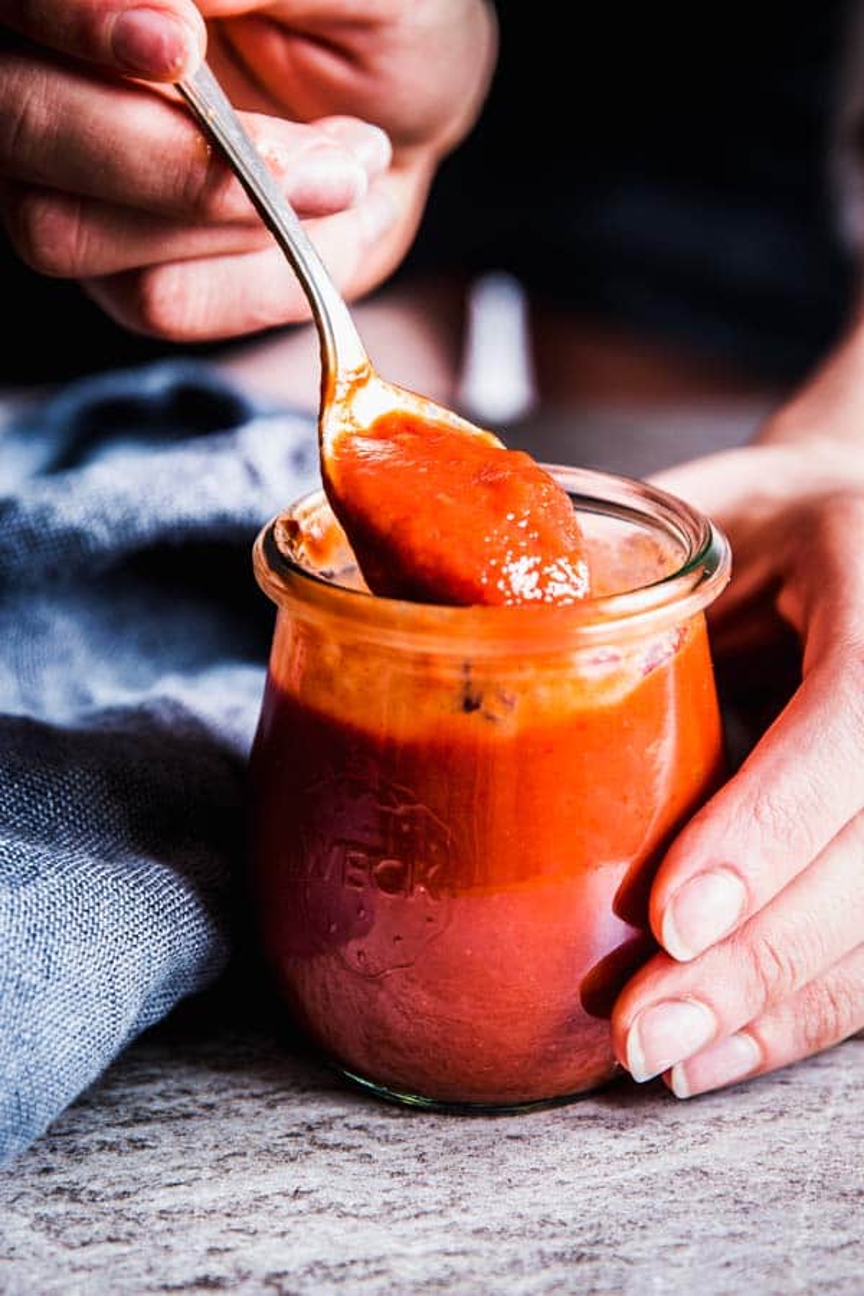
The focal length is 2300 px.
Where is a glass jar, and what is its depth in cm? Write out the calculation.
Pixel: (480, 798)
Edge pixels: (385, 1096), (579, 470)
Apparent span = √((579 - 385)² + (1096 - 470)²) = 655 px
Real span ≈ 9.4 cm
Distance from the camera = focal length · real span / apparent span = 2300 · 9.4 / 655 = 33.0 cm
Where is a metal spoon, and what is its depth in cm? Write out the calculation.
Pixel: (324, 300)
Edge pixels: (195, 72), (491, 444)
Apparent span = √((491 - 195)² + (444 - 72)²) = 475 px
Real span ≈ 7.4 cm
Distance from the camera = focal length · real span / apparent span = 2300 · 7.4 / 475 = 35.8 cm
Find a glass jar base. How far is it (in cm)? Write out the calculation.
Pixel: (471, 1106)
Edge pixels: (333, 1069), (621, 1077)
Apparent span = √((621 - 333)² + (1077 - 1069)²) = 288 px
Real span ≈ 4.3 cm
Distance from the camera = focal length · real span / apparent span = 2300 · 4.3 / 288 = 34.3 cm
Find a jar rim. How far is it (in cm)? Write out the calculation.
Pixel: (534, 618)
Edge pixels: (271, 596), (729, 562)
Apparent span = √((729 - 271)² + (596 - 562)²) = 459 px
Real span ≈ 6.5 cm
Distance from the camera = focal length · real span / apparent span = 2300 · 6.5 / 459 = 32.6 cm
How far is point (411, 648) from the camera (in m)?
0.319
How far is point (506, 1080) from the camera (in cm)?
33.6
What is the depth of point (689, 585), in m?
0.331
